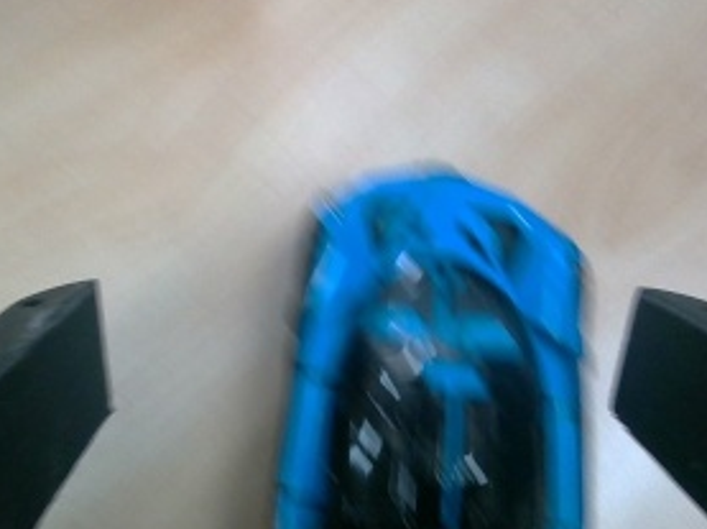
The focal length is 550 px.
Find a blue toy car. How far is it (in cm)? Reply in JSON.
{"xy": [437, 392], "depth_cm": 11.3}
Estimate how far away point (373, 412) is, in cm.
11.3
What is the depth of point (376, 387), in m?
0.115
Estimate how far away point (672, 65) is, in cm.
18.4
